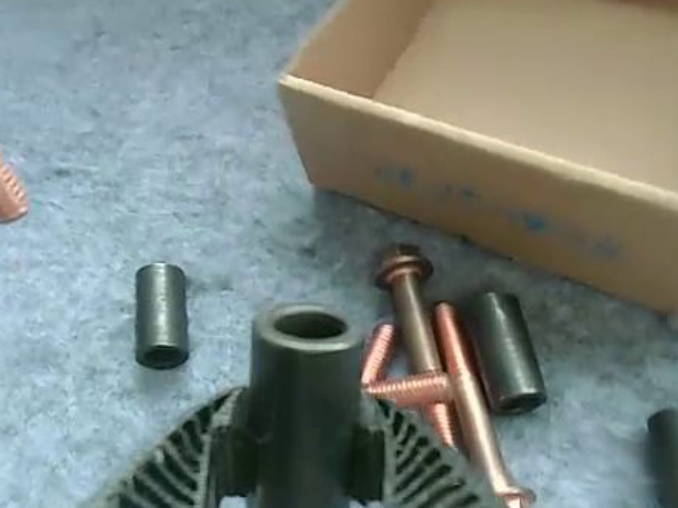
| the black sleeve at pixel <299, 377> camera distance | 0.104 m |
| 3D distance between the box at pixel <521, 208> and the black sleeve at pixel <299, 377> | 0.127 m |
| the box at pixel <521, 208> vs the surface at <100, 387> farther | the surface at <100, 387> |
| the surface at <501, 459> distance from the surface at <497, 117> | 0.136 m |
| depth to the surface at <411, 157> | 0.220 m |
| Euclidean the surface at <411, 157>–the surface at <100, 387> | 0.133 m |
